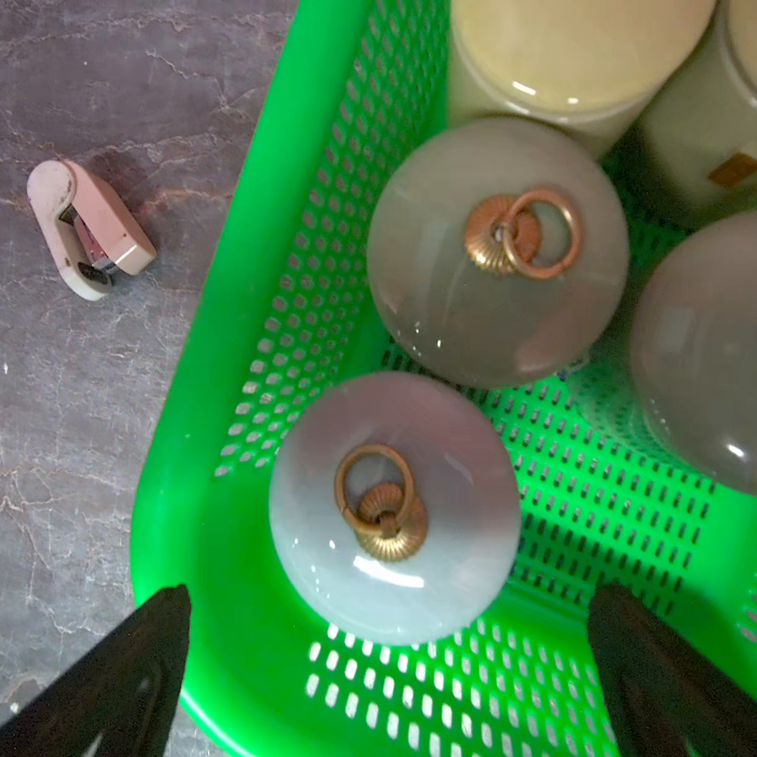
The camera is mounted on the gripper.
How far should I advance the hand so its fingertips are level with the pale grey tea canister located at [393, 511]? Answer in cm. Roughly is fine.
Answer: 3 centimeters.
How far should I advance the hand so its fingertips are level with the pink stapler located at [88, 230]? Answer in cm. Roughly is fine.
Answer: 17 centimeters.
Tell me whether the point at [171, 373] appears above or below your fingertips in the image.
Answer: The point at [171, 373] appears above the fingertips in the image.
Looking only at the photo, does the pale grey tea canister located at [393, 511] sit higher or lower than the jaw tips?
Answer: In the photo, the pale grey tea canister located at [393, 511] appears higher than the jaw tips.
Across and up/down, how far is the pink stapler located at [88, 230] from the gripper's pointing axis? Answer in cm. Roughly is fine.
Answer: Shift 16 centimeters to the left and 5 centimeters up.
